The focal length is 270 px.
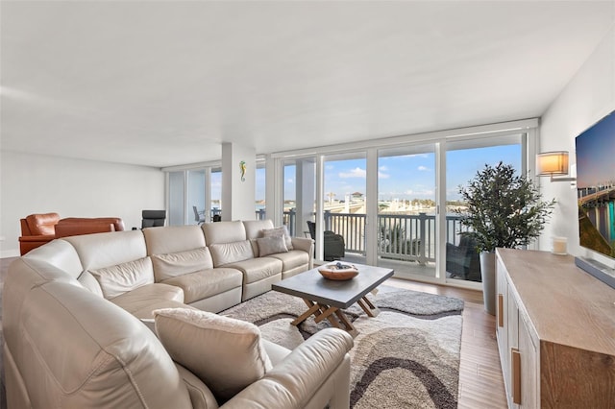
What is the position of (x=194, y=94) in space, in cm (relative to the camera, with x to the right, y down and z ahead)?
(-118, -115, 286)

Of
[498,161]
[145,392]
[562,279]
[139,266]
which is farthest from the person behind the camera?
[498,161]

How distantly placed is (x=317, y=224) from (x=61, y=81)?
4162 mm

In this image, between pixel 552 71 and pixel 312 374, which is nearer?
pixel 312 374

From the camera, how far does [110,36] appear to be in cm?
184

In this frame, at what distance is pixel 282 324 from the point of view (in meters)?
2.65

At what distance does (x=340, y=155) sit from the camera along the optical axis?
5.26m

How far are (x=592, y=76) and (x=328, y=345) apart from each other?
2676 millimetres

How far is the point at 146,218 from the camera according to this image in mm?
6223

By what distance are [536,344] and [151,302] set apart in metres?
2.31

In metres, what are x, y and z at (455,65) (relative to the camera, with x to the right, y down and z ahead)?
(1.18, -1.11, 2.20)

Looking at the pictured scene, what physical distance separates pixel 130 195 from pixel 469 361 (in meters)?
8.64

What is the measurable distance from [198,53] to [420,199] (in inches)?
147

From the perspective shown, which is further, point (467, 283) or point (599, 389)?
point (467, 283)

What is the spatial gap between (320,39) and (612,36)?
1.86 meters

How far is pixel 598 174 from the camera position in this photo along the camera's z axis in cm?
153

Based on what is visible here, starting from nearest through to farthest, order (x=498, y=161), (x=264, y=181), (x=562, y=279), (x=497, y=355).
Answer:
(x=562, y=279) → (x=497, y=355) → (x=498, y=161) → (x=264, y=181)

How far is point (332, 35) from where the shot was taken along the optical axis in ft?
5.94

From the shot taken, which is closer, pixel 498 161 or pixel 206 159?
pixel 498 161

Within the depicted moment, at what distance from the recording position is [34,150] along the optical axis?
5.80m

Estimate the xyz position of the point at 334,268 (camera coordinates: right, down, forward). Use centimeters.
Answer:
(29, 68, 292)

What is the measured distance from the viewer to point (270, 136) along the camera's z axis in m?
4.62

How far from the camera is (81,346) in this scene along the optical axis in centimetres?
59
